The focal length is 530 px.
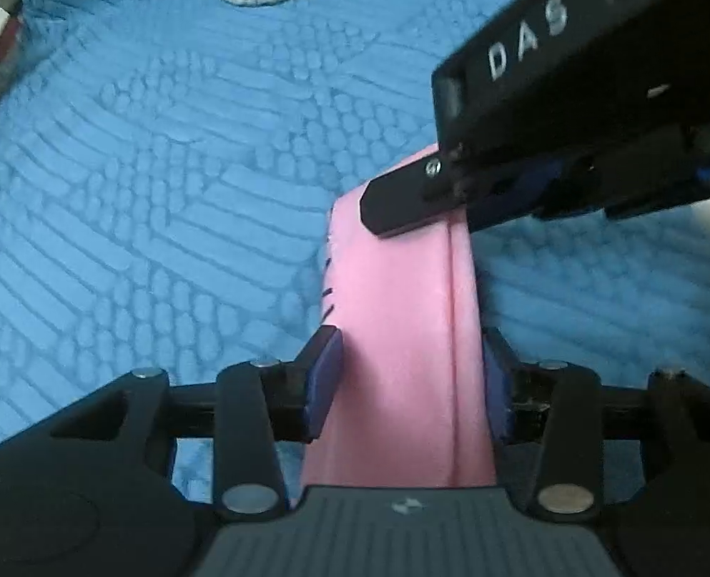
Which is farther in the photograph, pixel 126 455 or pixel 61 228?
pixel 61 228

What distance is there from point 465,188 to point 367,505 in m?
0.107

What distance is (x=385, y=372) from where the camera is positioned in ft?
0.513

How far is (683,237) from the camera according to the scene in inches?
8.67

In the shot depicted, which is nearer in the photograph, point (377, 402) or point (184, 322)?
point (377, 402)

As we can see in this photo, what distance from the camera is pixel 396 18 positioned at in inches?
12.46

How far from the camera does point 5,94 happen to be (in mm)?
299

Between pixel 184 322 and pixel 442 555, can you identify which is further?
pixel 184 322

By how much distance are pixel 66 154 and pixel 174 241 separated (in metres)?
0.104

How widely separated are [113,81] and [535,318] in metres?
0.286

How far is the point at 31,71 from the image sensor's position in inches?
12.13

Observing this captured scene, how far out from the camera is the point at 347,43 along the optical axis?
30.5cm

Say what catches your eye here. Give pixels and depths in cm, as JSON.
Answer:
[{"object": "blue textured cushion", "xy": [139, 196], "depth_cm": 25.6}, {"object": "pink pouch", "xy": [404, 332], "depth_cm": 16.0}]

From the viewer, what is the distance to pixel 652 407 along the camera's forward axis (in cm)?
8.3

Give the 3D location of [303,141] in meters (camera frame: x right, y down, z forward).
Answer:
(-0.027, -0.074, 0.266)

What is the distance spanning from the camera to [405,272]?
172 millimetres

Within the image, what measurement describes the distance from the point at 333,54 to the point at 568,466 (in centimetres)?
28.7

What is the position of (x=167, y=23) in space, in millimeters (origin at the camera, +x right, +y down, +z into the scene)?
(-137, -182, 330)
